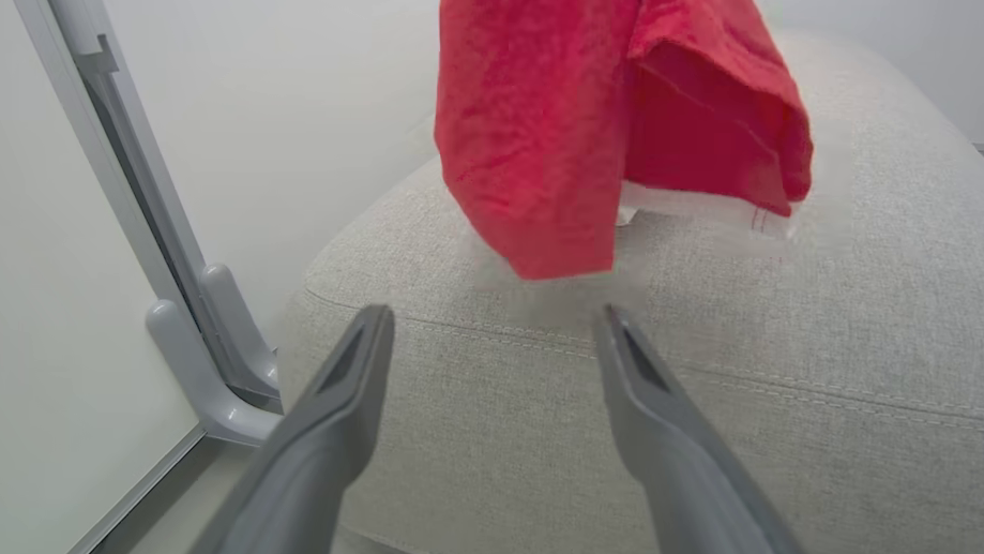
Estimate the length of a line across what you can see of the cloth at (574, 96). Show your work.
True size ≈ 13.7 cm
Endpoints: (438, 96), (798, 96)
Apparent size = 798 − 438 = 360 px
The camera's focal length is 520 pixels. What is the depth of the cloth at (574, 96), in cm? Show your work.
Distance from the camera = focal length × true size / apparent size = 520 × 13.7 / 360 = 19.8 cm
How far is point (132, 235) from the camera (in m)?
0.524
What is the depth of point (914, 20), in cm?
85.2
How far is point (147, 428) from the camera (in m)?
0.560
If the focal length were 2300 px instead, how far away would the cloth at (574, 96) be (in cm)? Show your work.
Distance from the camera = focal length × true size / apparent size = 2300 × 13.7 / 360 = 87.5 cm
